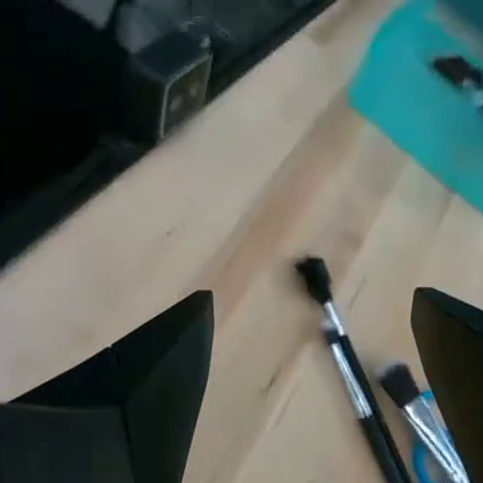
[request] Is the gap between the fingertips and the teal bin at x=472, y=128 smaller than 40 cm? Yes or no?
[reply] yes
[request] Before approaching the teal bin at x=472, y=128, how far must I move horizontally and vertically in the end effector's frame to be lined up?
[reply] 12.5 cm right, 2.0 cm up
